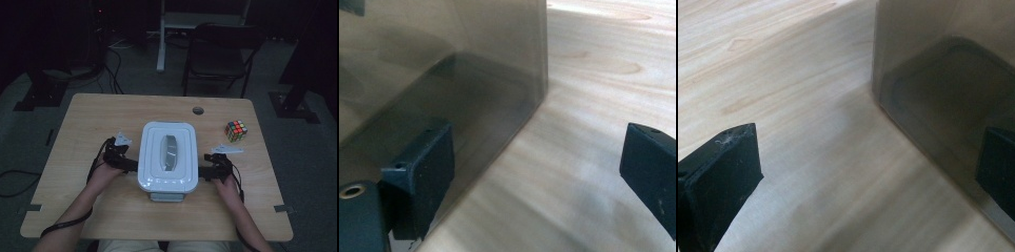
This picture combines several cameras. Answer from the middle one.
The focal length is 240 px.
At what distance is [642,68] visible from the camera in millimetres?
164

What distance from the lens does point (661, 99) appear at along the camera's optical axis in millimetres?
146

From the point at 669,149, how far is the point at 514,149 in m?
0.093

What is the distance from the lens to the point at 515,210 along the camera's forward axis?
128 millimetres

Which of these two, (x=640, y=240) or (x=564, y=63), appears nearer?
(x=640, y=240)

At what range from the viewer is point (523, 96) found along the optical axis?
0.500 feet

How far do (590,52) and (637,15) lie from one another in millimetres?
62

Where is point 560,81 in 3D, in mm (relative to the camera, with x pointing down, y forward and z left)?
(-34, 178, -40)

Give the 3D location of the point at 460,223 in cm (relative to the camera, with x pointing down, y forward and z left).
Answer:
(5.4, 13.2, 2.6)

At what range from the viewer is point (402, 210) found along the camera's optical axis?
6.7cm

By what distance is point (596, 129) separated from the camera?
14.5cm

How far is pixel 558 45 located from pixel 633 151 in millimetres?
139

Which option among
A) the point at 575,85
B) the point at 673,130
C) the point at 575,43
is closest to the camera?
the point at 673,130

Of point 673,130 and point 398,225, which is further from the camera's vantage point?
point 673,130

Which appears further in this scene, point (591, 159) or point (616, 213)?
point (591, 159)

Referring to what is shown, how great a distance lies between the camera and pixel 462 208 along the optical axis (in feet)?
0.449

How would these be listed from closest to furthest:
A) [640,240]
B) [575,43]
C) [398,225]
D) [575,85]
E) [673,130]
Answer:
1. [398,225]
2. [640,240]
3. [673,130]
4. [575,85]
5. [575,43]

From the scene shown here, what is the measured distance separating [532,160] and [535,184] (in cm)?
1.6

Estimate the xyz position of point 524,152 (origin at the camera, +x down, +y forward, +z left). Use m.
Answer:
(0.017, 0.148, -0.011)

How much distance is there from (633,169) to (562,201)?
46 millimetres

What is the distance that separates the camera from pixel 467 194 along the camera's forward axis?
0.463 ft

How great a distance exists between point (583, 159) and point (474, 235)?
2.89 inches

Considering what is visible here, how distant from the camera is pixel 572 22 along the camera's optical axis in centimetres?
22.1
